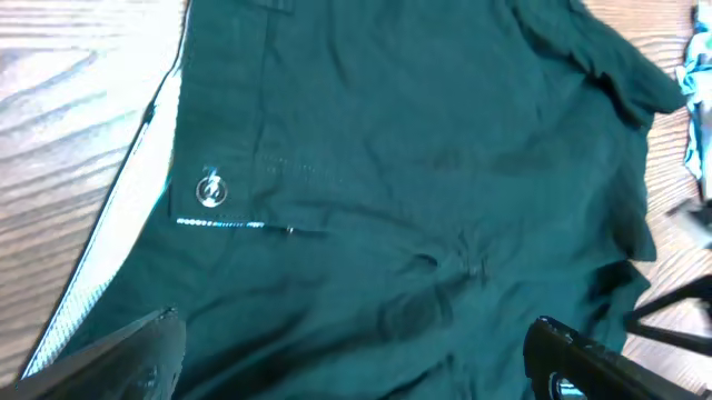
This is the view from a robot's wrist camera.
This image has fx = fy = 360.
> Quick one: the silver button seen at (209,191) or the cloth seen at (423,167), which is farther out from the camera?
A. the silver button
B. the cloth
B
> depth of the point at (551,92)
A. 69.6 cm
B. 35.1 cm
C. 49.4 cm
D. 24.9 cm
B
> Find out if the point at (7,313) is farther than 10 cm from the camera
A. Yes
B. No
A
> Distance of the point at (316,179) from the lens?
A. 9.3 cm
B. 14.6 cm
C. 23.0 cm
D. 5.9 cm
C
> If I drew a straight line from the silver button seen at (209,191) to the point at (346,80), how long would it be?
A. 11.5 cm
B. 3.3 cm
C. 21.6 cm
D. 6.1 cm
A
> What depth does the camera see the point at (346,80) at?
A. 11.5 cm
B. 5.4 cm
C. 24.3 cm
C
